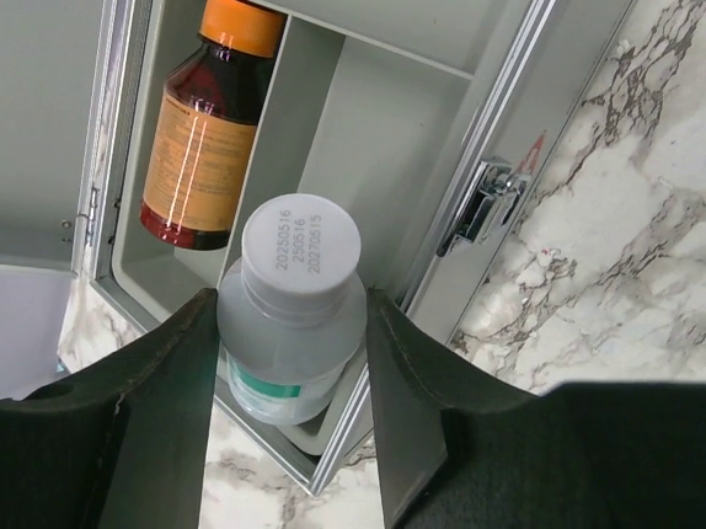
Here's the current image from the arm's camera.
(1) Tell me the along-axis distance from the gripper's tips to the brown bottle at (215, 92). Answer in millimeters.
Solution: 74 mm
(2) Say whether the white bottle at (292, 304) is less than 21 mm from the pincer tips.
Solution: no
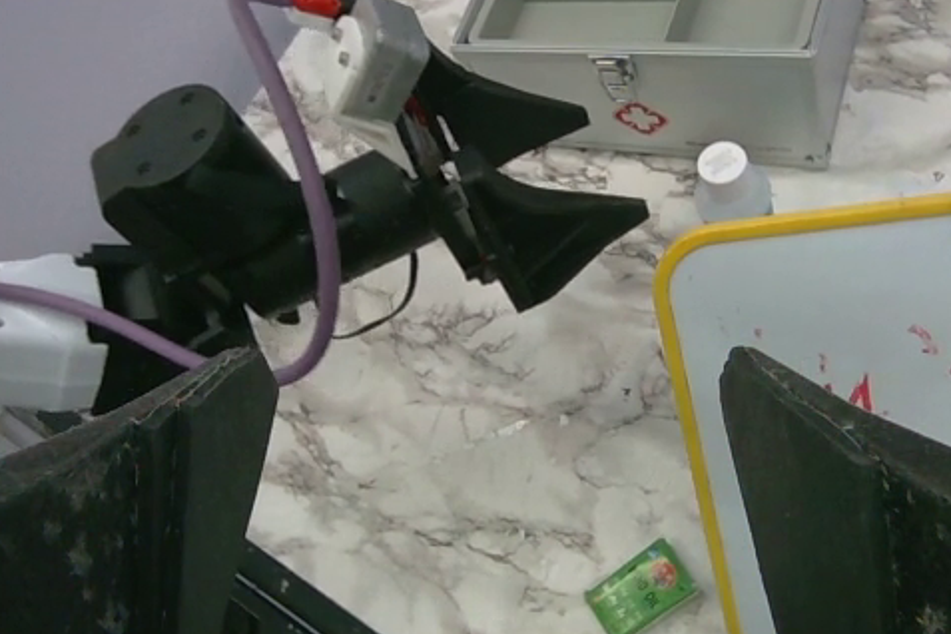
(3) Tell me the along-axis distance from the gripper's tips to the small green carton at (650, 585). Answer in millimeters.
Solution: 65 mm
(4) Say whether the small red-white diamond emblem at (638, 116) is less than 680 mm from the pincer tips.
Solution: yes
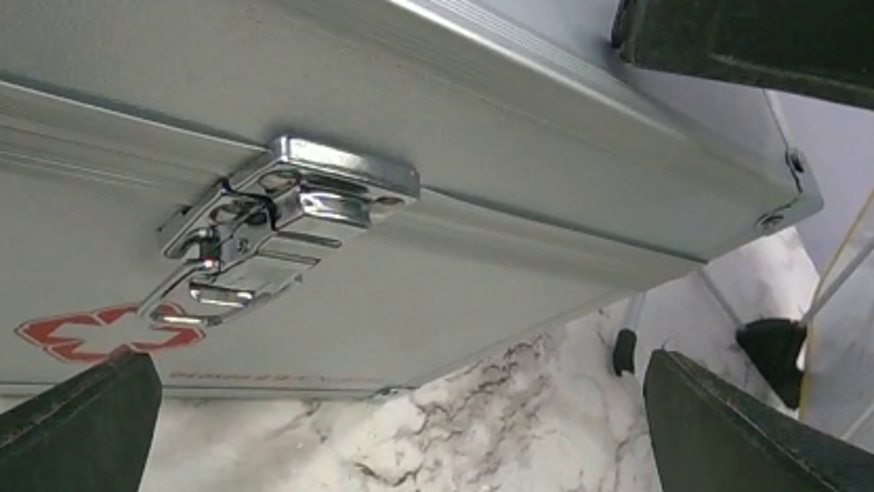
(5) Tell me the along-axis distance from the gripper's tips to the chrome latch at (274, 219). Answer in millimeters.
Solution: 11 mm
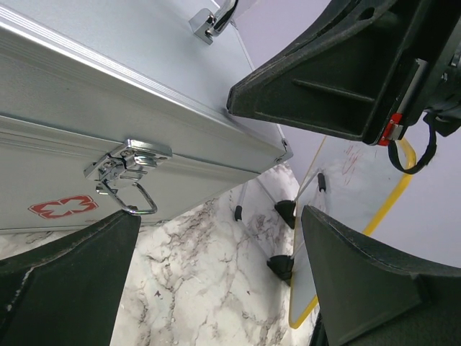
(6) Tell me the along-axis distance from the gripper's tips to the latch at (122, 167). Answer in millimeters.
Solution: 13 mm
